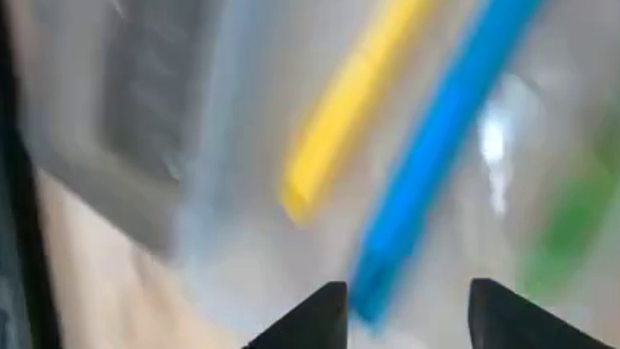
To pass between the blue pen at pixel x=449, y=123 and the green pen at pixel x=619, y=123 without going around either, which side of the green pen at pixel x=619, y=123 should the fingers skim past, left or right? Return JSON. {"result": "left"}
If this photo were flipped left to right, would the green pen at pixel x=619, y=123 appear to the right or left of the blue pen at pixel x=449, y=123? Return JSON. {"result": "left"}
